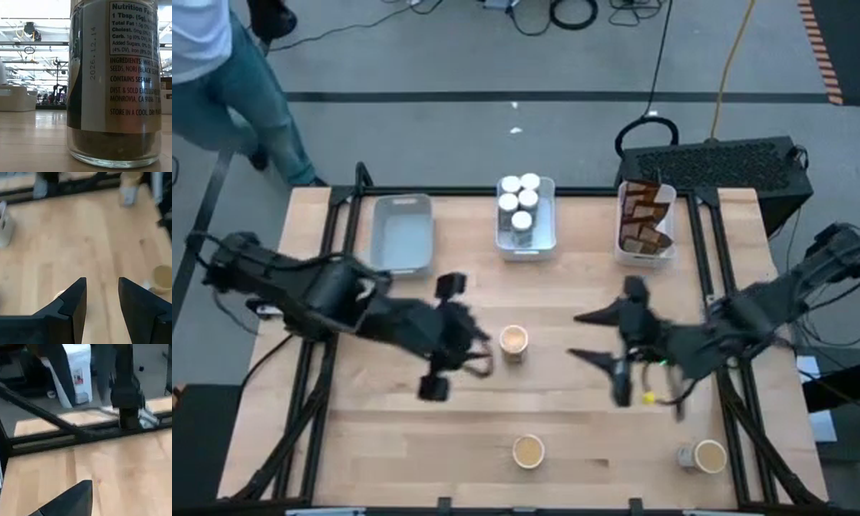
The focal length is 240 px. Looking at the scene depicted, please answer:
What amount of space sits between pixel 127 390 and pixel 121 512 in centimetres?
30.2

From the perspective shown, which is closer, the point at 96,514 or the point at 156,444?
the point at 96,514

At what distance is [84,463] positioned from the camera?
0.637 metres

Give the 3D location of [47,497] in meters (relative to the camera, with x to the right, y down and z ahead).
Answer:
(-0.086, 0.157, 0.562)

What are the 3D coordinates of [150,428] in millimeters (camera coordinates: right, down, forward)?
(191, -6, 696)

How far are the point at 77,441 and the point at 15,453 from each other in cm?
17.5

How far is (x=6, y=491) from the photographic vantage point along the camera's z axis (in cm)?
59.8

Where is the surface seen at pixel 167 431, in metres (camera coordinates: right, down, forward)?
(0.245, 0.005, 0.692)

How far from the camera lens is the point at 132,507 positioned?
498mm

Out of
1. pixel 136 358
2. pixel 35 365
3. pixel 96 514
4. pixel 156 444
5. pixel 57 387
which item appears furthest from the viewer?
pixel 136 358

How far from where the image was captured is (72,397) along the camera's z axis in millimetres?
221

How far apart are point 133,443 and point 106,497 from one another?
0.199m

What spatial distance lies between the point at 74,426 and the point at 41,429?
6.16 inches

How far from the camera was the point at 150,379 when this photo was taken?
296.4 cm

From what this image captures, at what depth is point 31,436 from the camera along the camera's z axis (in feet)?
2.421

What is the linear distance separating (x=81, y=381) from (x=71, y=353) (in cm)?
30.1

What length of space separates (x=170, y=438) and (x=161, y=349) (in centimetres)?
355.2

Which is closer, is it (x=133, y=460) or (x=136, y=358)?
(x=133, y=460)

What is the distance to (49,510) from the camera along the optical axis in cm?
7.4

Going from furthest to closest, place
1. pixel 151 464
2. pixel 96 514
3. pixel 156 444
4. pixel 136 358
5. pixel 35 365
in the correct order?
pixel 136 358
pixel 35 365
pixel 156 444
pixel 151 464
pixel 96 514

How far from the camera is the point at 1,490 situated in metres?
0.605

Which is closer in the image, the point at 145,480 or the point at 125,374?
the point at 145,480

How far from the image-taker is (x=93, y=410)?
83.7 centimetres
